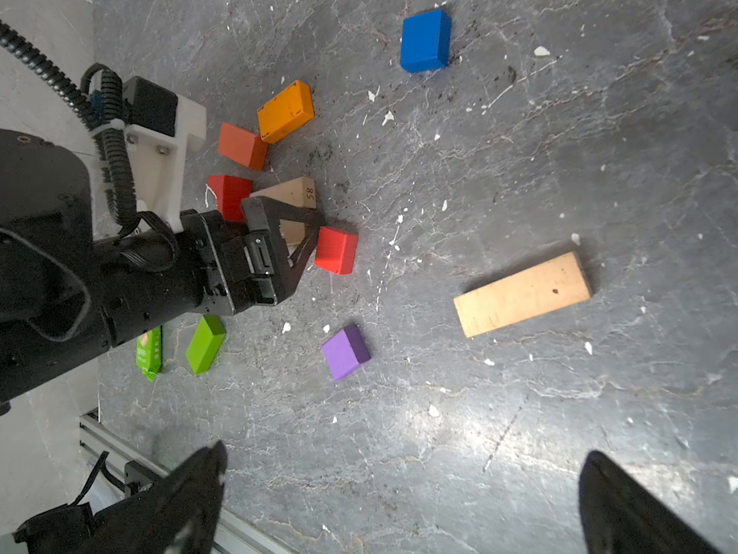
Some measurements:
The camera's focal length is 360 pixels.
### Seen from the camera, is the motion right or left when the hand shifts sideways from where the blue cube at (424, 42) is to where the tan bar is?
left

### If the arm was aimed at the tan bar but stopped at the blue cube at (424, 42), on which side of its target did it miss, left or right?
right

